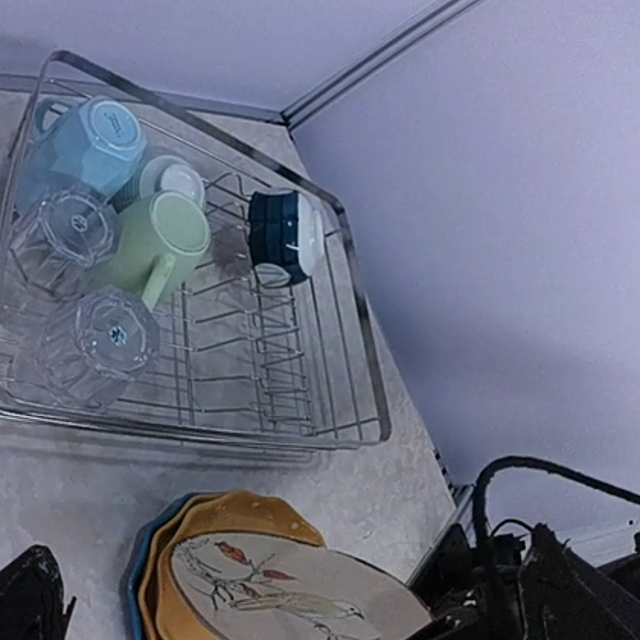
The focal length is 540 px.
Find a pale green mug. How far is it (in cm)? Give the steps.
Pixel: (165, 232)
Opposite edges: (121, 229), (196, 266)
Apparent span = sqrt((196 - 121)**2 + (266 - 229)**2) = 84 px
True span ~ 6.5 cm
Depth = focal length * true span / apparent span = 540 * 6.5 / 84 = 41.8 cm
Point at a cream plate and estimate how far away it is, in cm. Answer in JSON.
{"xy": [300, 607], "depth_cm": 33.0}
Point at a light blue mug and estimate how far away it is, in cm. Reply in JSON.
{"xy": [93, 145], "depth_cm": 35.8}
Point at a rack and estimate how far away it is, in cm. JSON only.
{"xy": [262, 371], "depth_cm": 60.2}
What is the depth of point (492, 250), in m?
0.803
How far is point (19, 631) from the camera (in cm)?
7.5
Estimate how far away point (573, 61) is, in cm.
66.9
